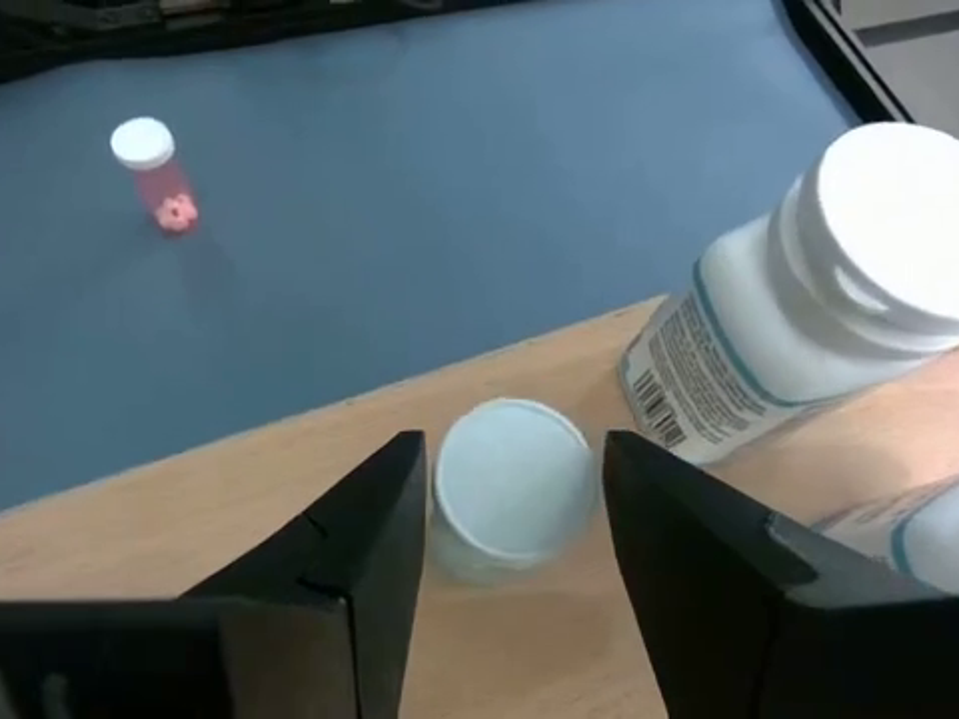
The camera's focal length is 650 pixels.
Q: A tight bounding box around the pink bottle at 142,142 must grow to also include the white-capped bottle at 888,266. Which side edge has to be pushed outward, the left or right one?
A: right
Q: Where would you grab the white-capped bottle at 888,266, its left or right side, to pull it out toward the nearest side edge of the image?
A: right
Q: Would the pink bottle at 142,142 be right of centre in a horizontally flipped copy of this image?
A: yes
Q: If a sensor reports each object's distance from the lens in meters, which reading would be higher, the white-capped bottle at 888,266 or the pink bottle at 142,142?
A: the pink bottle
